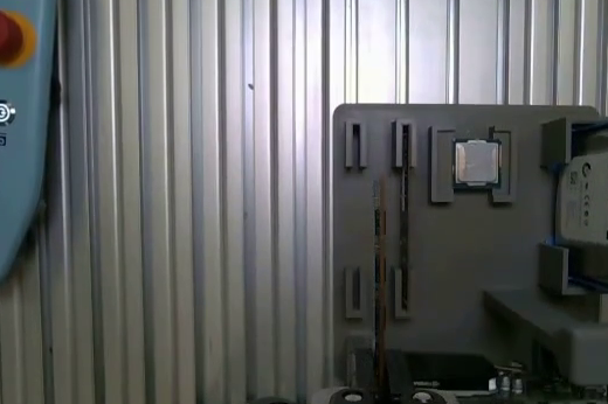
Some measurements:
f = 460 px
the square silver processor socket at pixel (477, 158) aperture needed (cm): 3.4
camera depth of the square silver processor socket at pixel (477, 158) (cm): 34.1
